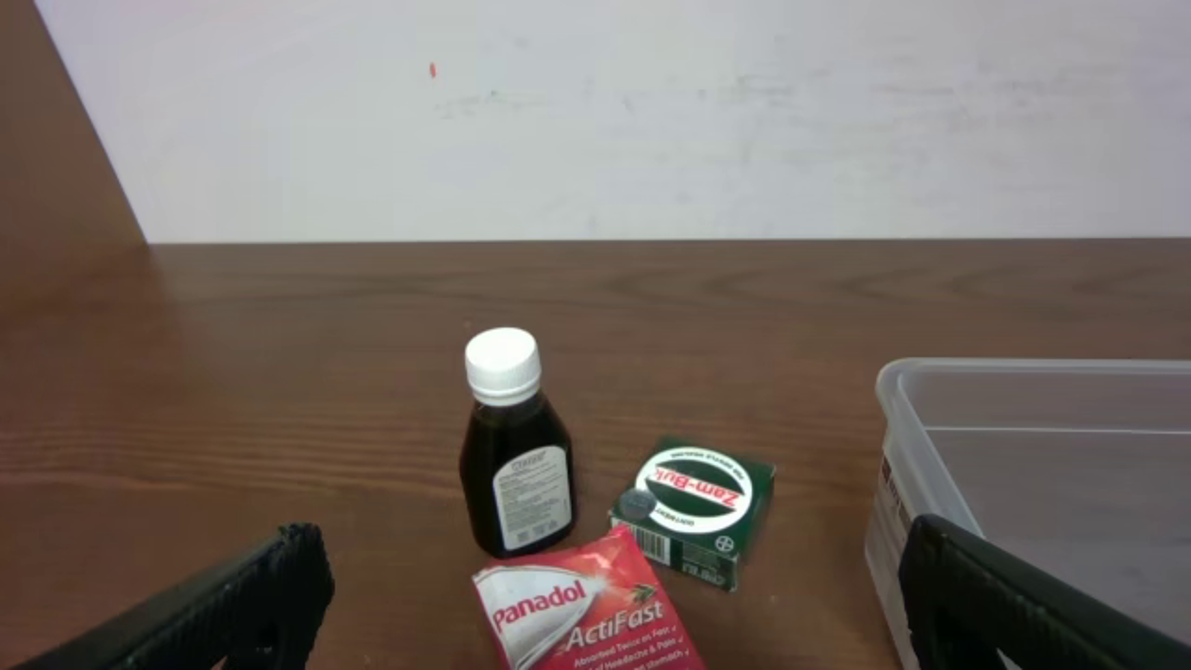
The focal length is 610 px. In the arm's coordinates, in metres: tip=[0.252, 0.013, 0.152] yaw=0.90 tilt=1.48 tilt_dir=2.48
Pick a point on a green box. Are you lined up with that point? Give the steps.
Green box: pixel (693, 507)
Going straight down, the gripper lands: below the picture
Offset right in the picture ≈ 0.041 m
Offset up in the picture ≈ 0.136 m
Picture right, in the arm's axes = (cos(yaw), sin(yaw)) = (cos(0.90), sin(0.90)) = (0.622, 0.783)
Picture up, in the arm's axes = (-sin(yaw), cos(yaw)) = (-0.783, 0.622)
Move = offset right · picture right + offset up · picture up = 0.041 · (0.622, 0.783) + 0.136 · (-0.783, 0.622) = (-0.081, 0.117) m
New position = tip + move = (0.252, 0.013) + (-0.081, 0.117) = (0.171, 0.130) m
Distance to move = √((-0.081)² + 0.117²) = 0.142 m
Lined up (within 0.02 m)? 0.142 ≥ 0.02, so no
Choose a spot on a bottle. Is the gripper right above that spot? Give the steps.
Bottle: pixel (510, 453)
Going straight down, the gripper lands: below the picture
Offset right in the picture ≈ -0.041 m
Offset up in the picture ≈ 0.129 m
Picture right, in the arm's axes = (cos(yaw), sin(yaw)) = (cos(0.90), sin(0.90)) = (0.622, 0.783)
Picture up, in the arm's axes = (-sin(yaw), cos(yaw)) = (-0.783, 0.622)
Move = offset right · picture right + offset up · picture up = -0.041 · (0.622, 0.783) + 0.129 · (-0.783, 0.622) = (-0.127, 0.048) m
New position = tip + move = (0.252, 0.013) + (-0.127, 0.048) = (0.125, 0.061) m
Distance to move = √((-0.127)² + 0.048²) = 0.136 m
Lined up (within 0.02 m)? 0.136 ≥ 0.02, so no
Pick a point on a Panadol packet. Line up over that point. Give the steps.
Panadol packet: pixel (587, 615)
Going straight down, the gripper lands: below the picture
Offset right in the picture ≈ -0.007 m
Offset up in the picture ≈ 0.075 m
Picture right, in the arm's axes = (cos(yaw), sin(yaw)) = (cos(0.90), sin(0.90)) = (0.622, 0.783)
Picture up, in the arm's axes = (-sin(yaw), cos(yaw)) = (-0.783, 0.622)
Move = offset right · picture right + offset up · picture up = -0.007 · (0.622, 0.783) + 0.075 · (-0.783, 0.622) = (-0.063, 0.041) m
New position = tip + move = (0.252, 0.013) + (-0.063, 0.041) = (0.189, 0.054) m
Distance to move = √((-0.063)² + 0.041²) = 0.075 m
Lined up to begin with (within 0.02 m)? 0.075 ≥ 0.02, so no
